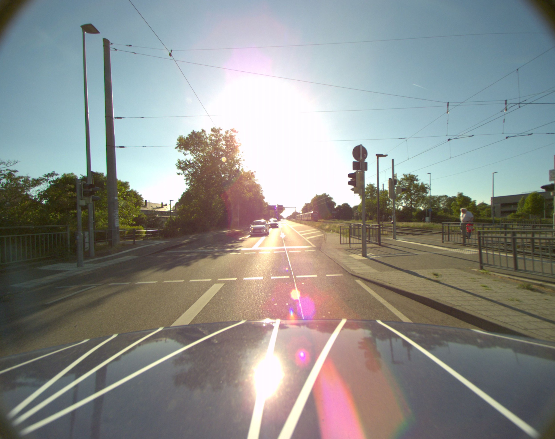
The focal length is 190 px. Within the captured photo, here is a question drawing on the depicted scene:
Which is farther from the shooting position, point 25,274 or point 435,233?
point 435,233

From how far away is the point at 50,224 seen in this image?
8.12 meters

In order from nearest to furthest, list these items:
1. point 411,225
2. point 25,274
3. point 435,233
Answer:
point 25,274 → point 435,233 → point 411,225

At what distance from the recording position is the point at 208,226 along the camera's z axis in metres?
24.5

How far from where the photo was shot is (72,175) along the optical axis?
33.8 m

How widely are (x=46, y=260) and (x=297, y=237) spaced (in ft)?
44.9

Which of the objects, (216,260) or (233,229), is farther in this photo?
(233,229)

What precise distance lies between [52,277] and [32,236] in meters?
2.95

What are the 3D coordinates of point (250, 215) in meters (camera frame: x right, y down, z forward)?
(-8.23, -1.67, 56.61)

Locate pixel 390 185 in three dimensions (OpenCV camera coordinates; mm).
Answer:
(6415, -2091, 11172)

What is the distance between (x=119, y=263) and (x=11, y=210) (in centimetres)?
382

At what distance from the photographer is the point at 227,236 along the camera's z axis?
59.5 ft

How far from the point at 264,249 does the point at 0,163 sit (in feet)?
35.8

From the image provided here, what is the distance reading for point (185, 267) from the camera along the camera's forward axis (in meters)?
7.30

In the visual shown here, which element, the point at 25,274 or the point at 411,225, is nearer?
the point at 25,274

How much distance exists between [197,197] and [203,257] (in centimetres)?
1573

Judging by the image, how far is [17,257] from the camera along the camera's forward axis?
22.1 ft

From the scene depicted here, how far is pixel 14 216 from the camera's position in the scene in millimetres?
7191

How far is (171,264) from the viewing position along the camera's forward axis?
770 centimetres

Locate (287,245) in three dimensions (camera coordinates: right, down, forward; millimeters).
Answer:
(536, 1409, 11538)

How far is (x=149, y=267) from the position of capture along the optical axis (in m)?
7.51

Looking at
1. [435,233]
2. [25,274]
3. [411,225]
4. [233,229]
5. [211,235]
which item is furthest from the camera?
[233,229]

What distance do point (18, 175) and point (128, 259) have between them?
5.60m
